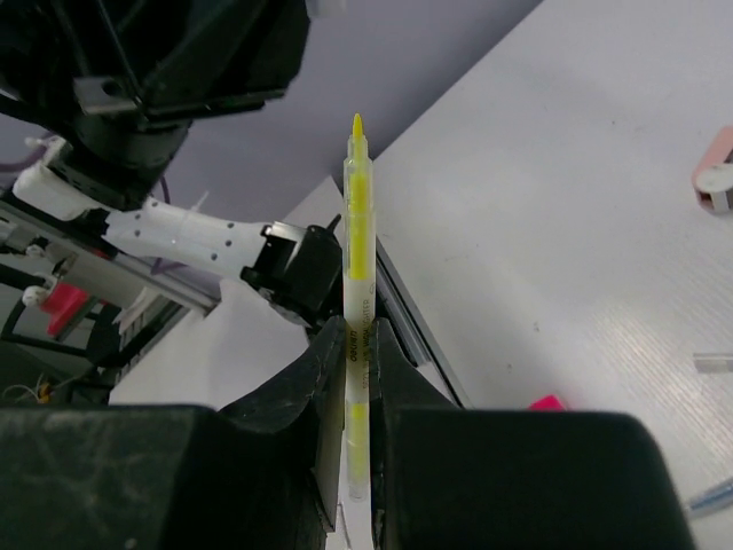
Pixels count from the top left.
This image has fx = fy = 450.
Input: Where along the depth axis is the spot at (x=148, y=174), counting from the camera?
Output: 28.5 centimetres
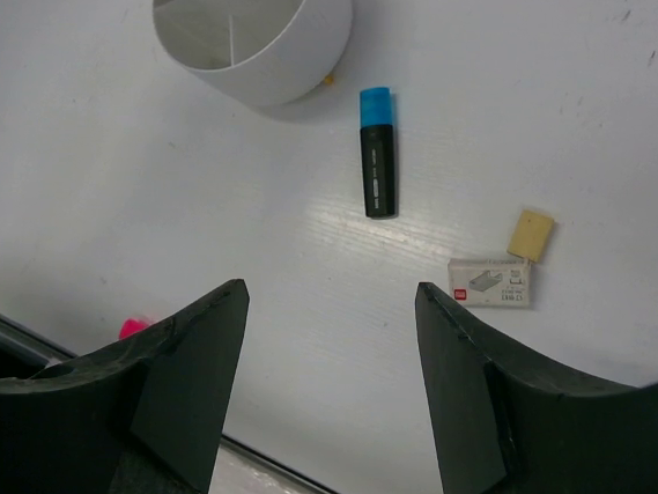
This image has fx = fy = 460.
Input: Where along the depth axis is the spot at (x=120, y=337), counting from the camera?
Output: 44.3 centimetres
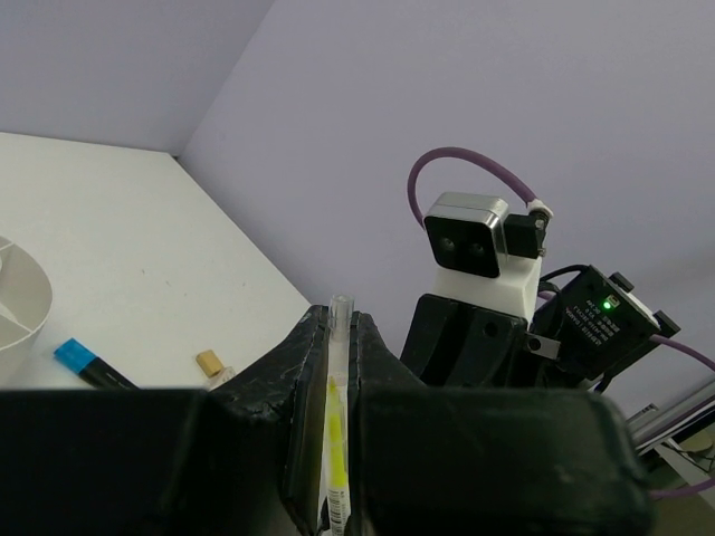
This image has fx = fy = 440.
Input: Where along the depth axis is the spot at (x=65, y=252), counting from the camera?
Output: 54.6 centimetres
